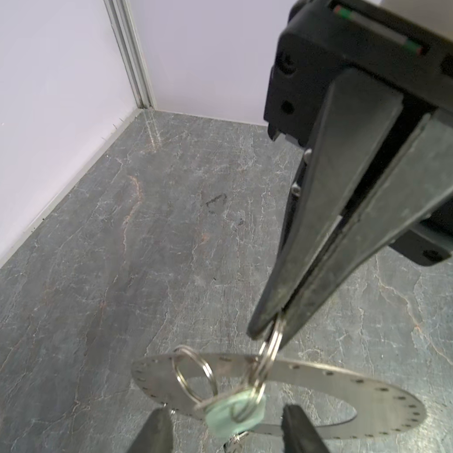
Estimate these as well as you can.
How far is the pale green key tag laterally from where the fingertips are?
Left by 0.2 cm.
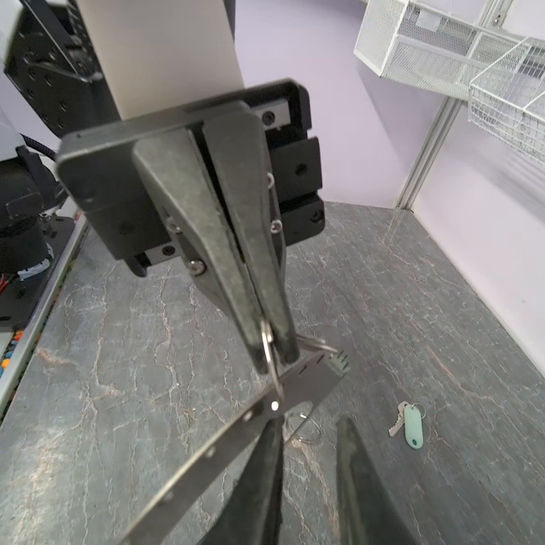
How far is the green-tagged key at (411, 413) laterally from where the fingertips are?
Right by 13.2 cm.
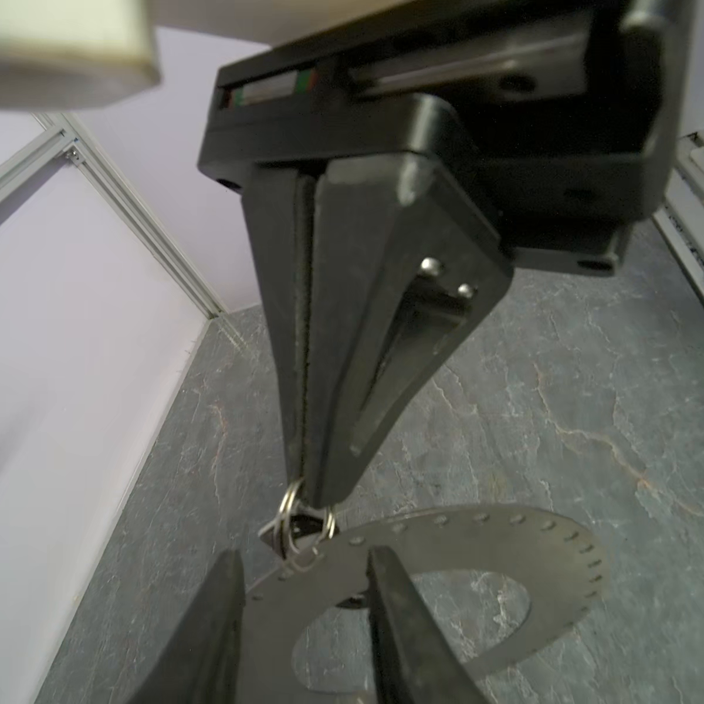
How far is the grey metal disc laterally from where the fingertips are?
Right by 0.7 cm.
